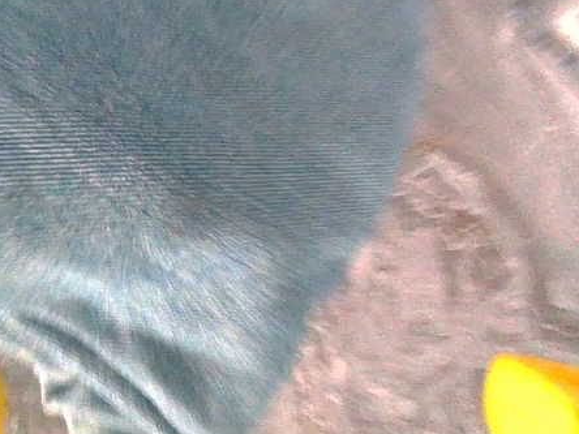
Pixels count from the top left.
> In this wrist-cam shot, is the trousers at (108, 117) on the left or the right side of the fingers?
Left.
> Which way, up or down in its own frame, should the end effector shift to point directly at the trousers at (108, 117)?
Up.
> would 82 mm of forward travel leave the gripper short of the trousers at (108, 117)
No.
